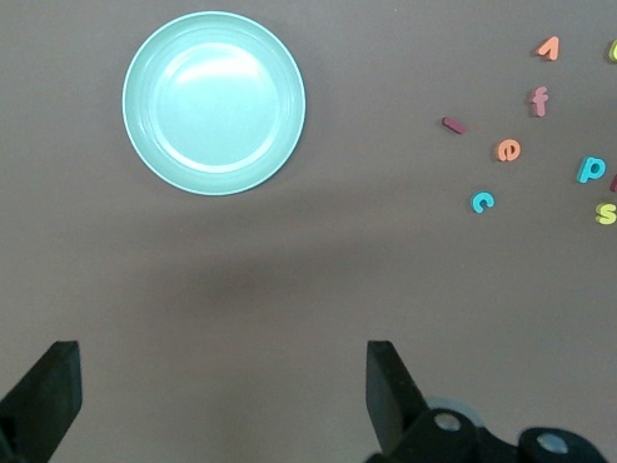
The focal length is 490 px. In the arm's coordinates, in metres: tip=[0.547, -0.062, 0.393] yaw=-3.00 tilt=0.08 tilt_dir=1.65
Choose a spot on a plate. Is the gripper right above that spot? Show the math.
Plate: at (214, 88)
Going straight down, the gripper lands at: (248, 167)
Error right in the picture ≈ -0.036 m
Error up in the picture ≈ 0.088 m
Picture right, in the arm's axes = (cos(yaw), sin(yaw)) = (cos(-3.00), sin(-3.00)) = (-0.990, -0.141)
Picture up, in the arm's axes = (-sin(yaw), cos(yaw)) = (0.141, -0.990)
Move = error right × picture right + error up × picture up = -0.036 × (-0.990, -0.141) + 0.088 × (0.141, -0.990) = (0.048, -0.082) m
Goal = tip + move = (0.547, -0.062) + (0.048, -0.082) = (0.595, -0.144) m
Length of the move = √(0.048² + (-0.082)²) = 0.095 m
Lined up (within 0.02 m)? 0.095 ≥ 0.02, so no
